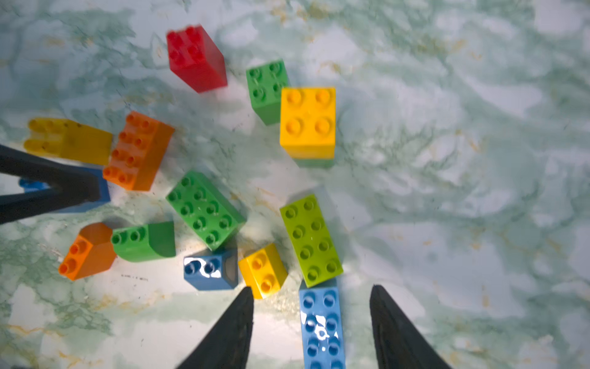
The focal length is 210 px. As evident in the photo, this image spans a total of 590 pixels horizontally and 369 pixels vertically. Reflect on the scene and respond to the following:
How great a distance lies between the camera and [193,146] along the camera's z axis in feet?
0.666

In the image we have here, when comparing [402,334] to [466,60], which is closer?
[402,334]

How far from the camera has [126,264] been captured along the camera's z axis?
0.643ft

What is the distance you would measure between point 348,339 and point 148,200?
0.721 ft

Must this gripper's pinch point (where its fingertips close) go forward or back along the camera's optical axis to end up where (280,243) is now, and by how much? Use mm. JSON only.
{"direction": "forward", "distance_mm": 92}

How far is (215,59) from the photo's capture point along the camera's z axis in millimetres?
188

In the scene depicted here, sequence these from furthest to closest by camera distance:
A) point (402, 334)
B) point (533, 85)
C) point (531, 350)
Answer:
point (533, 85) > point (531, 350) > point (402, 334)

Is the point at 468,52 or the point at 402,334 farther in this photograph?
the point at 468,52

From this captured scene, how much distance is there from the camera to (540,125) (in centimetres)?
18.1

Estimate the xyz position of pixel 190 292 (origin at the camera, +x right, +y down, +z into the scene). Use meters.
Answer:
(-0.106, 0.096, 0.189)

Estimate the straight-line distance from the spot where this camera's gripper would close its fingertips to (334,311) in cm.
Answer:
8.0

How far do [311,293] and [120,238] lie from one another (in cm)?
15.9

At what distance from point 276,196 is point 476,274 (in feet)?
0.593

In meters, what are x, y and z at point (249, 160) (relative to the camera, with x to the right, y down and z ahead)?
(-0.055, -0.018, 0.197)

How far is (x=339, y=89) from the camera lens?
0.649 ft

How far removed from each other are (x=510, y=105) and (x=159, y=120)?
33.3cm

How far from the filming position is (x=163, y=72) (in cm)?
21.4

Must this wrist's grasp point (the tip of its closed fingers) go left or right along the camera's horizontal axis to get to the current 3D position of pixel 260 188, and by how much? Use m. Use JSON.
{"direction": "left", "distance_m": 0.044}

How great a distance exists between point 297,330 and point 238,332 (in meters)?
0.128

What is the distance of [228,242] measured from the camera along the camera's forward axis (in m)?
0.189

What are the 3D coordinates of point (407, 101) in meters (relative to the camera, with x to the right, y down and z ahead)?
(0.094, -0.068, 0.191)

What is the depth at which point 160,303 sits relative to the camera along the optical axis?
190 mm

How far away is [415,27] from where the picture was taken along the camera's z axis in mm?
198

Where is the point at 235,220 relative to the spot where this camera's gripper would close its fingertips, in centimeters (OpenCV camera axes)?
(-6.0, -2.0, 7.8)

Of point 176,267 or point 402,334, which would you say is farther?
point 176,267

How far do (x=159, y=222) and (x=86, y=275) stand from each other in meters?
0.065

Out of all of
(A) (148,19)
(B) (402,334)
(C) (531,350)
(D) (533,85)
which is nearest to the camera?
(B) (402,334)
